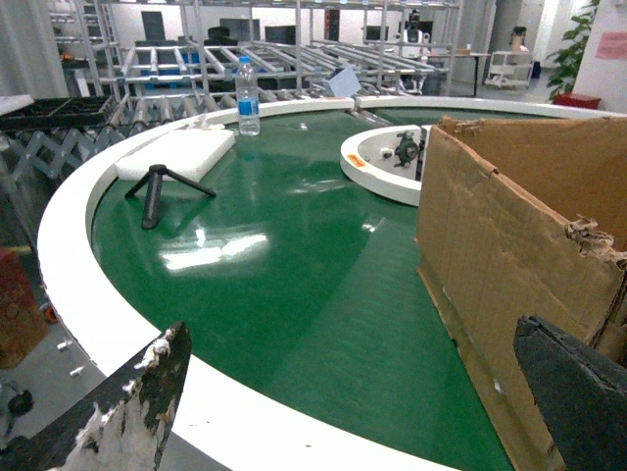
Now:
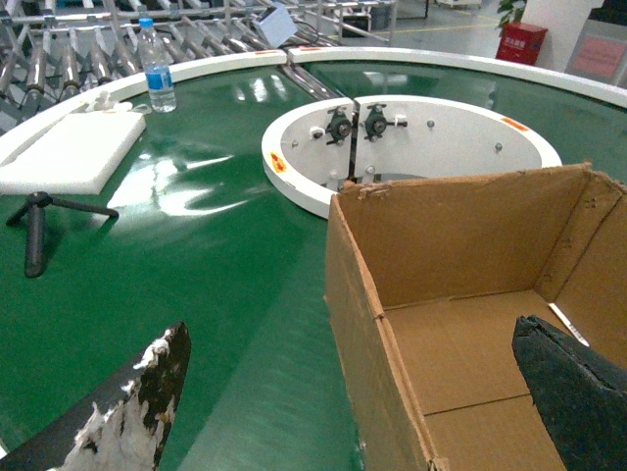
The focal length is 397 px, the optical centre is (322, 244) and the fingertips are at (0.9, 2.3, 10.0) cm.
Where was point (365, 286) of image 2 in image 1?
[477, 160]
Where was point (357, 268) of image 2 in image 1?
[465, 157]
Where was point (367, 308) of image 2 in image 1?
[481, 175]
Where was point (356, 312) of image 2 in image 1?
[462, 201]
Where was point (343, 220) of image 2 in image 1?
[446, 135]
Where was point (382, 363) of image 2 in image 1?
[501, 205]
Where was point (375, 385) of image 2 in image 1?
[490, 239]
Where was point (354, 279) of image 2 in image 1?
[459, 174]
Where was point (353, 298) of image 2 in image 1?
[457, 193]
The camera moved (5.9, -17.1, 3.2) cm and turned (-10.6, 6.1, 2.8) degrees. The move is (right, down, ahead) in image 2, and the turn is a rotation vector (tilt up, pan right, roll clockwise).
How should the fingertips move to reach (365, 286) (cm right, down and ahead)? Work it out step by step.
Same point in image 1: (477, 160)
Lens distortion: small
Without the rotation = (477, 160) rotated by (10.6, -6.1, -2.8) degrees = (431, 77)
Parallax in y = 77 − 286 = -209 px
Pixels from centre = 77 − 244 = -167 px
Depth = (focal length × move down − pixels from centre × move ahead) / parallax = (397 × (-17.1) − (-167) × 3.2) / (-209) = (-6788.7 − (-534.4)) / (-209) = -6254.3 / (-209) = 29.9 cm
Right of the camera = (x − centre x) × depth / focal length = (365 − 322) × 29.9 / 397 = 3.2 cm
Down from the camera = (y − centre y) × depth / focal length = (286 − 244) × 29.9 / 397 = 3.2 cm
From the fingertips = (right, down, depth) − fingertips = (3.2, 3.2, 29.9) − (0.9, 2.3, 10.0) = (2.3, 0.9, 19.9) cm
Between the fingers? no
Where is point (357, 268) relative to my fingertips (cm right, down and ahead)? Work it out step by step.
Same point in image 1: (465, 157)
Lens distortion: small
Without the rotation = (465, 157) rotated by (10.6, -6.1, -2.8) degrees = (420, 74)
Parallax in y = 74 − 268 = -194 px
Pixels from centre = 74 − 244 = -170 px
Depth = (focal length × move down − pixels from centre × move ahead) / parallax = (397 × (-17.1) − (-170) × 3.2) / (-194) = (-6788.7 − (-544)) / (-194) = -6244.7 / (-194) = 32.2 cm
Right of the camera = (x − centre x) × depth / focal length = (357 − 322) × 32.2 / 397 = 2.8 cm
Down from the camera = (y − centre y) × depth / focal length = (268 − 244) × 32.2 / 397 = 1.9 cm
From the fingertips = (right, down, depth) − fingertips = (2.8, 1.9, 32.2) − (0.9, 2.3, 10.0) = (1.9, -0.4, 22.2) cm
Between the fingers? no
